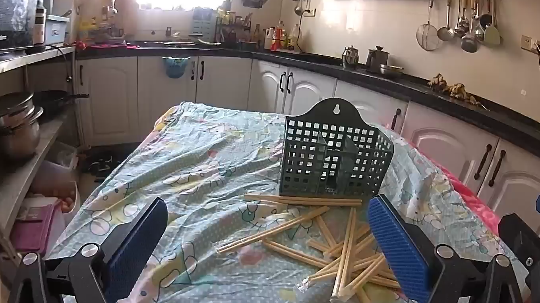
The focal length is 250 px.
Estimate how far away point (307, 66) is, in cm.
126.3
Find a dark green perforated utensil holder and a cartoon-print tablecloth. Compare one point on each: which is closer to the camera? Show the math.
Dark green perforated utensil holder: at (335, 154), depth ≈ 36.0 cm
Cartoon-print tablecloth: at (204, 167), depth ≈ 45.9 cm
Comparison: 36.0 < 45.9
Closer to the camera: dark green perforated utensil holder
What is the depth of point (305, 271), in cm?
25.3
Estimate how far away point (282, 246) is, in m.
0.284
